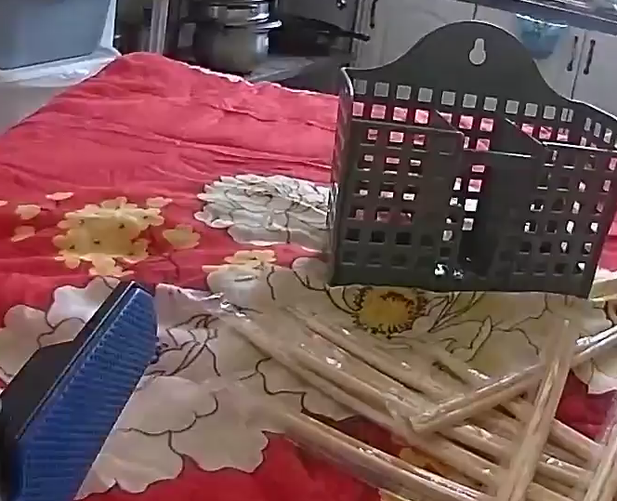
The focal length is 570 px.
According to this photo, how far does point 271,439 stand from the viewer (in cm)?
23.1

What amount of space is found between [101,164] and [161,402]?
10.28 inches

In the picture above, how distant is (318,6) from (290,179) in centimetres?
186.9

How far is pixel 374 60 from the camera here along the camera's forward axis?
2.106 meters

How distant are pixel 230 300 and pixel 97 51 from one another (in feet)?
2.915

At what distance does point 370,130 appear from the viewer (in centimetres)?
29.4

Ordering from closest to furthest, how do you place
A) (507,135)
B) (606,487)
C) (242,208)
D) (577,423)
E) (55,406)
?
(55,406)
(606,487)
(577,423)
(507,135)
(242,208)

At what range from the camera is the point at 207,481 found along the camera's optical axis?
206 mm

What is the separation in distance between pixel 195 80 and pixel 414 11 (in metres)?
1.525

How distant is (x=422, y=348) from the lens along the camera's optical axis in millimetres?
298

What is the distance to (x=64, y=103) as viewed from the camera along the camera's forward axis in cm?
54.9

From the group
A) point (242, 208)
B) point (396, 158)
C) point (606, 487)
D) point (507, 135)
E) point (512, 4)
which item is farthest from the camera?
point (512, 4)

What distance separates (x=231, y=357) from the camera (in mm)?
275

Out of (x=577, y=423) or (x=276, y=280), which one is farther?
(x=276, y=280)

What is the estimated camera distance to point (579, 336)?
1.011ft

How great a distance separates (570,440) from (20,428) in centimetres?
22.9

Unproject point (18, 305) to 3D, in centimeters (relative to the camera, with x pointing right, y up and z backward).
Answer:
(-14.4, -3.3, -25.9)

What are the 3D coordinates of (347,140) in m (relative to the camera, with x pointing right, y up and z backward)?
(0.021, 0.057, -0.297)

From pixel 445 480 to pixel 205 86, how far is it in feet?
1.923

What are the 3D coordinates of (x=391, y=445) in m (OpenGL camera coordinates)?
(0.033, -0.085, -0.236)

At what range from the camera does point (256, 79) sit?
1.491 metres

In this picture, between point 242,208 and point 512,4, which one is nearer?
point 242,208
